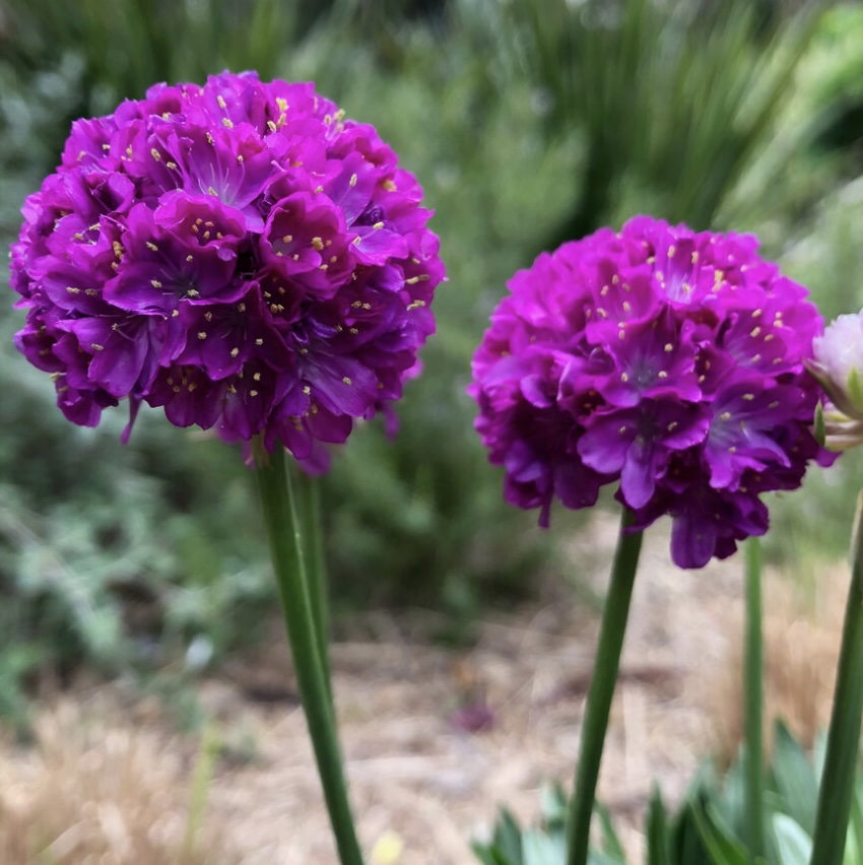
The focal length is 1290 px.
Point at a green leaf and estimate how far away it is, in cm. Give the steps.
Location: (794, 779)
Opposite edges: (779, 721), (809, 833)
Apparent size = sqrt((809 - 779)^2 + (833 - 721)^2) = 116 px
Actual size: about 2.2 cm
Depth = focal length * actual size / apparent size = 1290 * 2.2 / 116 = 24.5 cm
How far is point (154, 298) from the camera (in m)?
0.167
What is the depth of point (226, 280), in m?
0.166
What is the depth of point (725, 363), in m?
0.178
